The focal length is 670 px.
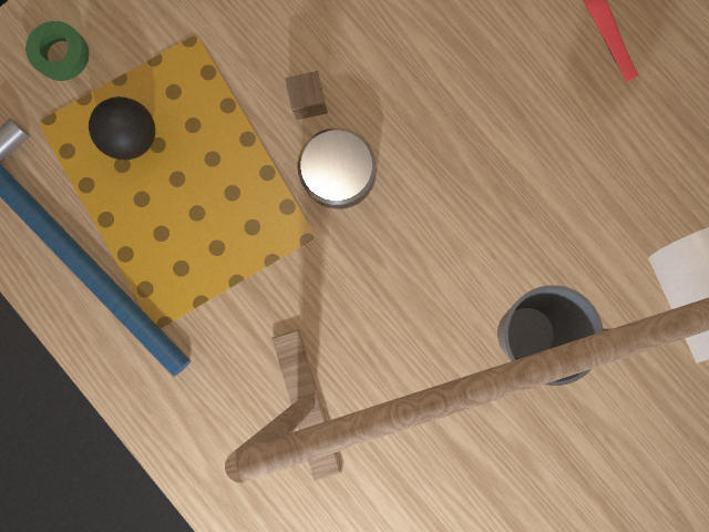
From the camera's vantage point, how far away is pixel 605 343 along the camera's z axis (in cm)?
38.9

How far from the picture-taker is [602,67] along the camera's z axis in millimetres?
754

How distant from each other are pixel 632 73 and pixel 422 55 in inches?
11.98

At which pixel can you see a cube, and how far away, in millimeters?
(306,95), 729 millimeters

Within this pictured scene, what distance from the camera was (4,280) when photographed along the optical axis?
763mm

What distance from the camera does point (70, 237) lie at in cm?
74.7

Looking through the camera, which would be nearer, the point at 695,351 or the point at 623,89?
the point at 695,351

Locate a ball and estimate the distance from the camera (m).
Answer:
(122, 128), 0.705 m

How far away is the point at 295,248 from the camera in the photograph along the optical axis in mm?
748

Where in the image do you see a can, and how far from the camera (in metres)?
[337, 167], 0.722 metres

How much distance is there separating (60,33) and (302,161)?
1.020 ft

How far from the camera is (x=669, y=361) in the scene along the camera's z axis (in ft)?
2.359

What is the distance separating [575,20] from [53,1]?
23.68 inches

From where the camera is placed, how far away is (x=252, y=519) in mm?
725

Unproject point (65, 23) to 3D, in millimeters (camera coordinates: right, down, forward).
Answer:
(-320, -270, 768)

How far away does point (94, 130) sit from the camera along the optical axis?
2.328 ft

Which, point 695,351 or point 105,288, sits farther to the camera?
point 105,288

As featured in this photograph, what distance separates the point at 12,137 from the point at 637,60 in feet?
2.313

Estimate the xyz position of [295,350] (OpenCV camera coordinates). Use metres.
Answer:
(-0.063, 0.092, 0.728)
